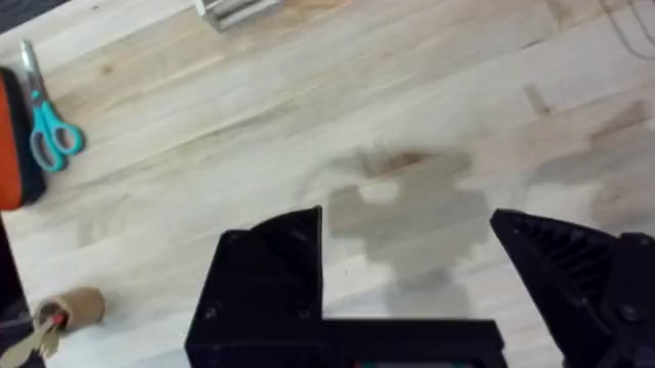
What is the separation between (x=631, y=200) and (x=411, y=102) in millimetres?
284

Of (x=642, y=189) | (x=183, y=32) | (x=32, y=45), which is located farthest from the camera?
(x=32, y=45)

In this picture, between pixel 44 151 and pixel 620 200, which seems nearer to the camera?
pixel 620 200

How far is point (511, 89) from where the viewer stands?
464 millimetres

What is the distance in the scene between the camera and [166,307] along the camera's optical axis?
1.753ft

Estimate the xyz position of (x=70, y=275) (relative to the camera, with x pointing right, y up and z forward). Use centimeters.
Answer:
(-38.2, -13.2, 56.0)

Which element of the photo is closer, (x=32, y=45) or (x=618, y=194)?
(x=618, y=194)

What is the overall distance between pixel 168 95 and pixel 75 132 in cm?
15.3

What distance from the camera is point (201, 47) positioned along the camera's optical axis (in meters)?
0.531

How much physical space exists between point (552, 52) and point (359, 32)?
0.239 m

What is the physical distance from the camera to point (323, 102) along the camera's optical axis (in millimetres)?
502

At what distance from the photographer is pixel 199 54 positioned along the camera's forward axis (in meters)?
0.531

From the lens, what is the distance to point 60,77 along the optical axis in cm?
56.6

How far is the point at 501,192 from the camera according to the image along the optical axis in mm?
464

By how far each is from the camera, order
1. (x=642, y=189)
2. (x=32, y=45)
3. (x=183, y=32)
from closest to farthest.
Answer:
(x=642, y=189)
(x=183, y=32)
(x=32, y=45)

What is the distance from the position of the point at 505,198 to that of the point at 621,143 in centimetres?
14.7

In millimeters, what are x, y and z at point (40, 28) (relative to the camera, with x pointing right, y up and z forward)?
(-436, 246, 572)

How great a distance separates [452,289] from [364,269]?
11.3cm

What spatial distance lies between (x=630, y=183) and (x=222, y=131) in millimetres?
518

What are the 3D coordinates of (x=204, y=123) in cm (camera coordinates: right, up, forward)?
(-17.1, 9.2, 52.9)

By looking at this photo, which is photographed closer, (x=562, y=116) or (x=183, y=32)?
(x=562, y=116)

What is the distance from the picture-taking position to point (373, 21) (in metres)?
0.492

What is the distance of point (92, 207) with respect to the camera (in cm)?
55.5
